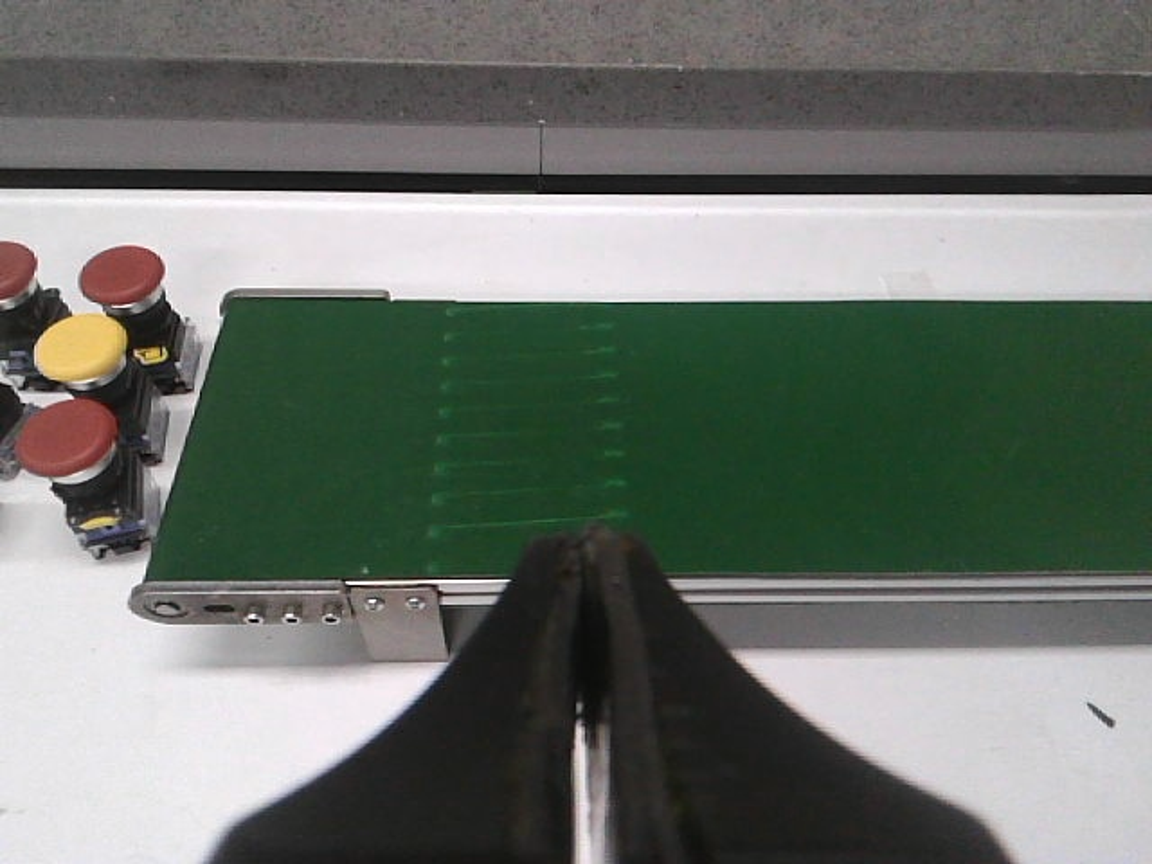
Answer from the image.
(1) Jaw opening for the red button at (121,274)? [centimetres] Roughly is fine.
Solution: Around 4 cm
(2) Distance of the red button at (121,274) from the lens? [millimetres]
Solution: Around 420 mm
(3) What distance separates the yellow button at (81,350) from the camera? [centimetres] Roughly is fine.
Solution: Around 39 cm
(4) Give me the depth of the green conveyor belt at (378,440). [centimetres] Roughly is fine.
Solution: Around 38 cm
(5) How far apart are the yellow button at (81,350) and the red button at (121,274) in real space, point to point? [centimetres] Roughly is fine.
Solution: Around 5 cm
